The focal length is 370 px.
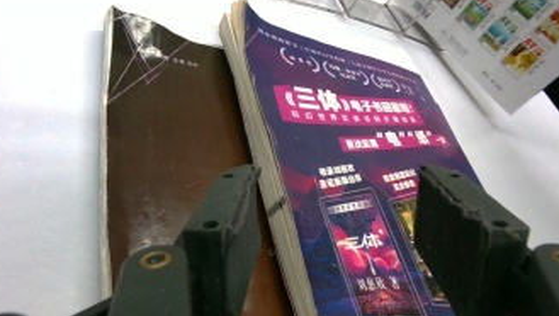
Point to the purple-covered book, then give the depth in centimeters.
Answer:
(347, 174), 19.2 centimeters

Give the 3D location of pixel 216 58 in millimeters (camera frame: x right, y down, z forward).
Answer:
(-37, -59, 223)

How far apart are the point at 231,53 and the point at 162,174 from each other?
8.4cm

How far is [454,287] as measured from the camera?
0.082 metres

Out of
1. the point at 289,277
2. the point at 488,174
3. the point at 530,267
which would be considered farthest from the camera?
the point at 488,174

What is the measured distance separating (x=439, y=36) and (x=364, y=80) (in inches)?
7.95

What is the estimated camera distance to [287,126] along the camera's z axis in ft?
0.623

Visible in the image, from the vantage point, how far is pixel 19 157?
5.68 inches

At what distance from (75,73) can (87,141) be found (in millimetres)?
38

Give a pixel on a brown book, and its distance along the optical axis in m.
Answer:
(158, 133), 0.173 m

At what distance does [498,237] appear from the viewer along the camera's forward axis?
6.8 centimetres

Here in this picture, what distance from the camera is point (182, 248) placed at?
72 mm

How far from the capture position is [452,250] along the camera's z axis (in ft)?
0.270

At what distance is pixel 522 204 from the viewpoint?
0.310 meters

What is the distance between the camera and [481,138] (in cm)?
34.5

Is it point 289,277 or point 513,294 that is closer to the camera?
point 513,294

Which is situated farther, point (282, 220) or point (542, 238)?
point (542, 238)

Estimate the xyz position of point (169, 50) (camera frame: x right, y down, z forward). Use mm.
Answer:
(-59, -58, 206)

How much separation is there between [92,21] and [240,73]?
8.1 cm
